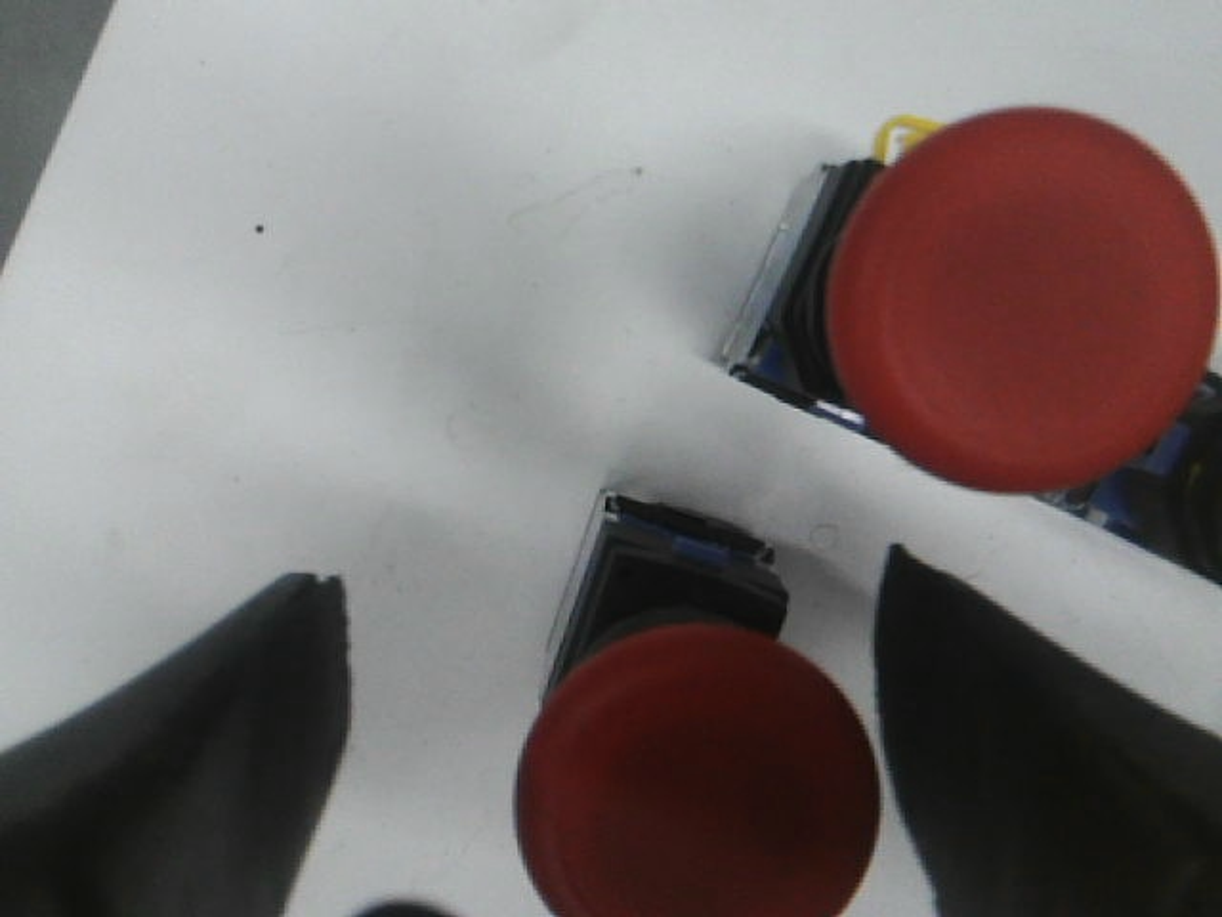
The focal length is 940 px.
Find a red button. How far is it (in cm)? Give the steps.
Position in the image: (1024, 281)
Endpoints: (1023, 109), (1023, 490)
Size in the image = 490 - 109 = 381 px
True size ≈ 3.6 cm
Depth = focal length * true size / size in the image = 940 * 3.6 / 381 = 8.9 cm
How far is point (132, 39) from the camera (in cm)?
15.6
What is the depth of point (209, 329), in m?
0.162
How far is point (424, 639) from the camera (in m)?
0.170
